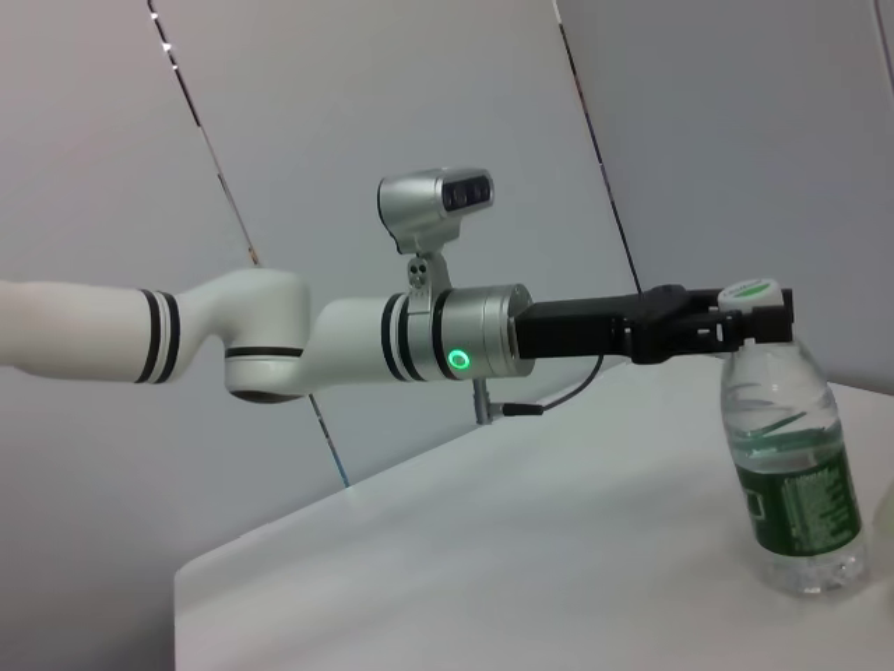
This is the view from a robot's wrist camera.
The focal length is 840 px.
The bottle length? [inches] Roughly is fine.
6 in
